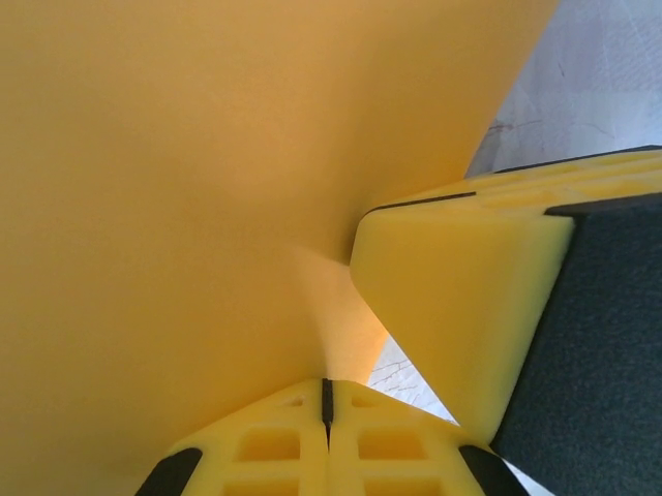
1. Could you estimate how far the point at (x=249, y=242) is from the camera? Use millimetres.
70 mm
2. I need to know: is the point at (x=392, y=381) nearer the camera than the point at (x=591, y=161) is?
No
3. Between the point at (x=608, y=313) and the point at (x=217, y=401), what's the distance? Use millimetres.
65 mm
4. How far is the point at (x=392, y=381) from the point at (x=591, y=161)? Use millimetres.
70 mm
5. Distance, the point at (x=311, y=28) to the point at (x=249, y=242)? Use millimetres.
36 mm
